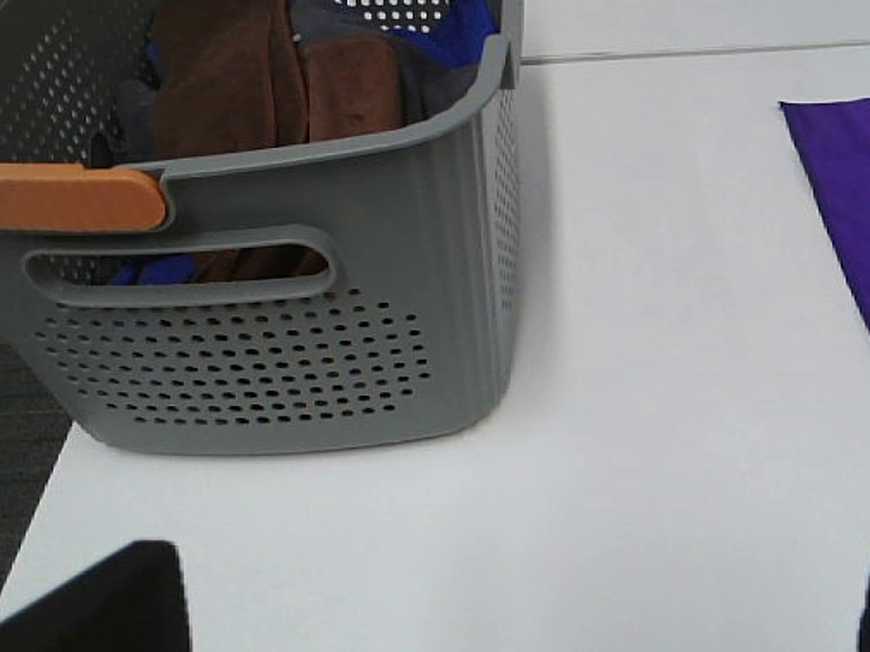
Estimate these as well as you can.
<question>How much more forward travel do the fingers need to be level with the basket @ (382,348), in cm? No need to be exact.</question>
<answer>26 cm.</answer>
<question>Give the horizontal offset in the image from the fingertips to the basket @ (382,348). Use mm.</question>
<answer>Left 61 mm.</answer>
